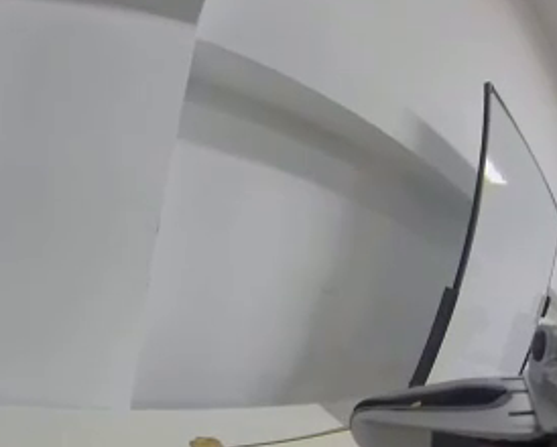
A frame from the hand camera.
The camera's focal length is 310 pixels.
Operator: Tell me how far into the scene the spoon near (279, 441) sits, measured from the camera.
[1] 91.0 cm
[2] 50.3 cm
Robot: [2] 50.3 cm
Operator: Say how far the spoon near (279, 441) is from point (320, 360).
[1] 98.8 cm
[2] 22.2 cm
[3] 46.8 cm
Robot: [3] 46.8 cm
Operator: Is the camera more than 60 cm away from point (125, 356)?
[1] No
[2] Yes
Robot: [1] No
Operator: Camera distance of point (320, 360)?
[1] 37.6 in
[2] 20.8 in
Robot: [1] 37.6 in
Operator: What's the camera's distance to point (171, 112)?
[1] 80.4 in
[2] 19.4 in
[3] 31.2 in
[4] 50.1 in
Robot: [2] 19.4 in
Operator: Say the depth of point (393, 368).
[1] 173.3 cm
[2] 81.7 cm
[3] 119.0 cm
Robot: [3] 119.0 cm
